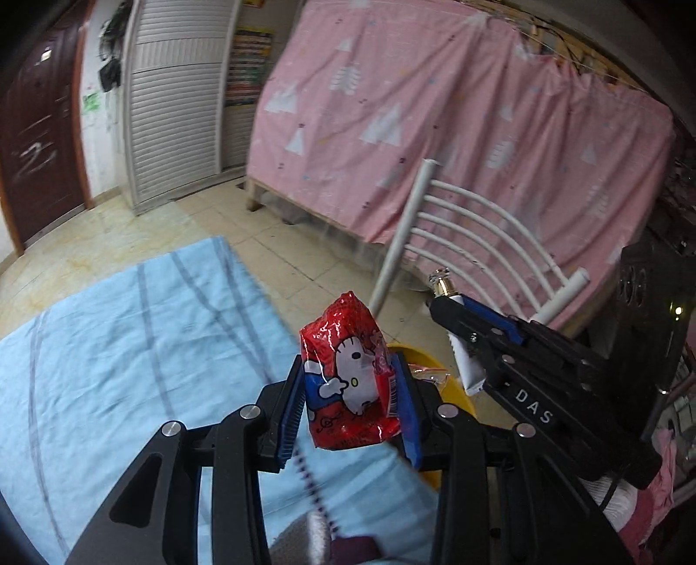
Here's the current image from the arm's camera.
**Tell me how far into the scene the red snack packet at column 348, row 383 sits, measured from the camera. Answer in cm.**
The depth is 10.2 cm.

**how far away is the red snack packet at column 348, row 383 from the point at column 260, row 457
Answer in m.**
It's about 0.047 m.

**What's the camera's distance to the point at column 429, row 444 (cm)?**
It's about 6.8 cm away.

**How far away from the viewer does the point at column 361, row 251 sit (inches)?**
The depth is 51.9 in.

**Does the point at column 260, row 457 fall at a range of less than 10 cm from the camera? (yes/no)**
Yes.

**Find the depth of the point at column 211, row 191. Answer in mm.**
Maybe 1753 mm.

